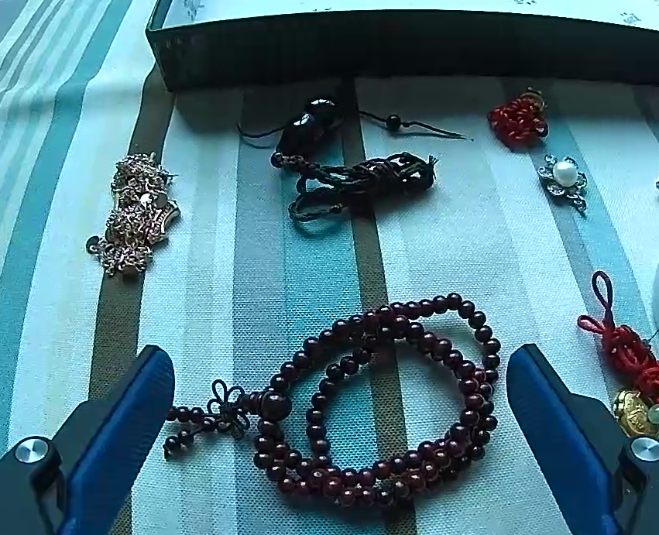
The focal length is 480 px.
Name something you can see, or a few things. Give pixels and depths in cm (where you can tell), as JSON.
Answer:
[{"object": "shallow dark green box", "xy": [451, 45], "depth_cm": 18.2}, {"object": "pearl flower brooch", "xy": [565, 176], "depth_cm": 16.4}, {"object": "small red knot", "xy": [516, 118], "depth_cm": 17.7}, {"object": "dark red bead bracelet", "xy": [381, 409]}]

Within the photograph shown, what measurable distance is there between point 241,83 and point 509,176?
0.12 metres

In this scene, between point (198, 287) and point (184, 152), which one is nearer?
point (198, 287)

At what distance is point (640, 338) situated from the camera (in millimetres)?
126

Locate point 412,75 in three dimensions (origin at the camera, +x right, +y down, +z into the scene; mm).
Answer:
(37, -85, 198)

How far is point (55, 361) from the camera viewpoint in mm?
142

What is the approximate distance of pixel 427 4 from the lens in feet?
0.75

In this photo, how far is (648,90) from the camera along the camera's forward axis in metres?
0.20

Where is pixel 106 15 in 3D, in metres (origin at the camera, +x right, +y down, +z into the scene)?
(-0.141, -0.154, 0.244)

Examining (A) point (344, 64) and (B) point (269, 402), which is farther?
(A) point (344, 64)

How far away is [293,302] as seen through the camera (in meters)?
0.15

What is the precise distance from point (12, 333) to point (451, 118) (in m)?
0.19

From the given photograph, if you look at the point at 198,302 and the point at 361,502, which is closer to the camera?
the point at 361,502

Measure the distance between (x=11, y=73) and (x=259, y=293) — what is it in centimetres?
22.2

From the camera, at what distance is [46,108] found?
0.20 metres

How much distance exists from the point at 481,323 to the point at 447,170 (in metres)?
0.06

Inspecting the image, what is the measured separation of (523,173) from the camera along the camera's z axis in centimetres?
17.3

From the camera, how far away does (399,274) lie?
0.15m
